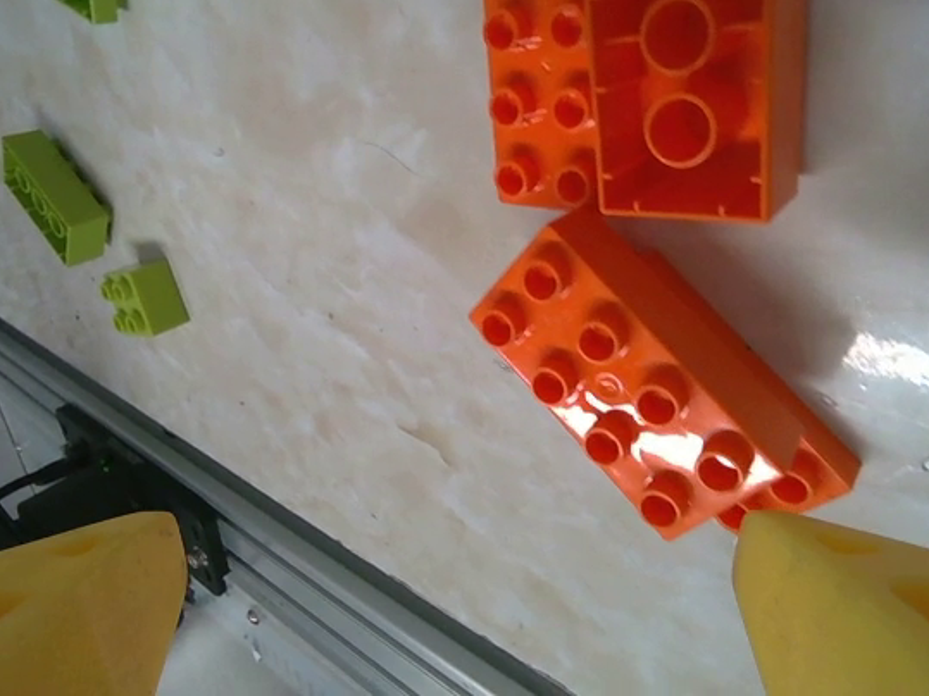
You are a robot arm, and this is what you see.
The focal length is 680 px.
[request] The orange lego near 671,403 is to the right of the end effector, true? Reply YES or NO.
[reply] YES
[request] From the fingertips, how far forward (along the gripper axis) is the orange lego near 671,403?
[reply] 3.7 centimetres
